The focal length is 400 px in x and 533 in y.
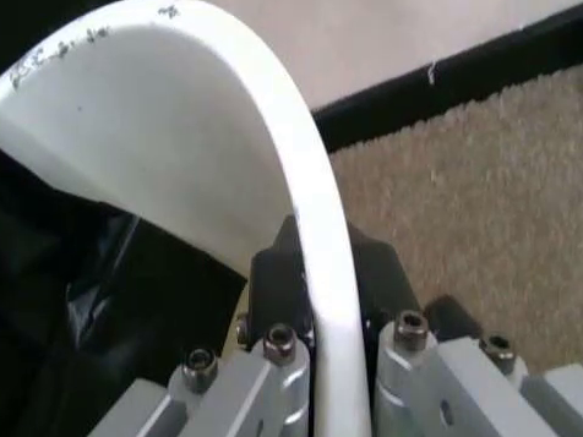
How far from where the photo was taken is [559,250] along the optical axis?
0.333m

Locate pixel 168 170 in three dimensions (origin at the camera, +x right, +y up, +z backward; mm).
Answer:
(-69, 20, -219)

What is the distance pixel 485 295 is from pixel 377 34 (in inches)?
7.50

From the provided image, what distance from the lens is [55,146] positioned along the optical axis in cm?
21.3

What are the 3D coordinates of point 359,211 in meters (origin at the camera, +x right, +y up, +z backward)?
(0.068, 0.006, -0.412)

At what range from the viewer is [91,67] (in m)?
0.174

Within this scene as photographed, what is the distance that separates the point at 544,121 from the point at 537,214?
0.072 metres

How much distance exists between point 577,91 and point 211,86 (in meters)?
0.364

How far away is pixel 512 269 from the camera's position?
340mm

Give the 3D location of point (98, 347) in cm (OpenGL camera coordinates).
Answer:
(-11.8, -5.9, -23.4)

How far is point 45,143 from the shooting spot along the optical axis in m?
0.212

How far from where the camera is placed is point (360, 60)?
14.56 inches

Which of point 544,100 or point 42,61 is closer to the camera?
point 42,61

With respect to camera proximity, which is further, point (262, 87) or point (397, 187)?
point (397, 187)

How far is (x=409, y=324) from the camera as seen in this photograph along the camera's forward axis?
0.301 feet

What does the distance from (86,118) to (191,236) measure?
0.082m

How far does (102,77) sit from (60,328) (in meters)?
0.128

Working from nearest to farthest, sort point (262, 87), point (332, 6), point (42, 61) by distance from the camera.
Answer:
point (262, 87) < point (42, 61) < point (332, 6)

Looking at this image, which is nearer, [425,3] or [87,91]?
[87,91]

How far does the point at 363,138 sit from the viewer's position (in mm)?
426

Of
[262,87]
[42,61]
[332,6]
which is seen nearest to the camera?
[262,87]

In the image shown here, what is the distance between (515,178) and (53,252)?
0.373m

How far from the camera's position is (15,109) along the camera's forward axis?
19.4cm
